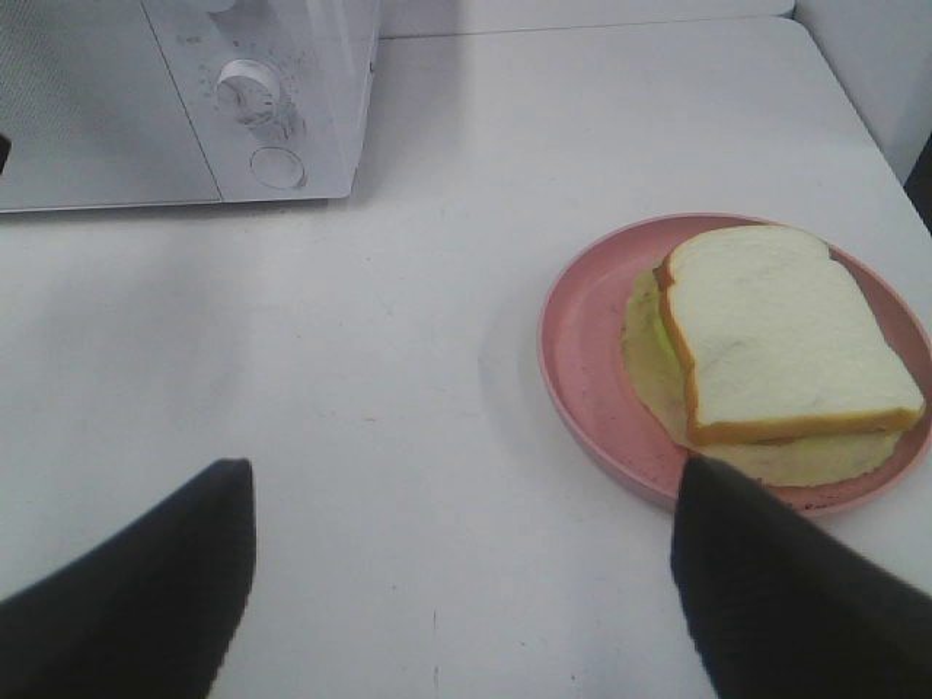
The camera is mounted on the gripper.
Operator: How far apart sideways are the gripper tips and the round pink plate near (583,366), and in what direction?
a: right 7.5 cm b: left 7.5 cm
Robot: a
Operator: How far ahead of the fingertips is the round pink plate near (583,366), measured along the gripper's pointing direction?
a: 19.6 cm b: 28.6 cm c: 60.9 cm d: 41.7 cm
Robot: b
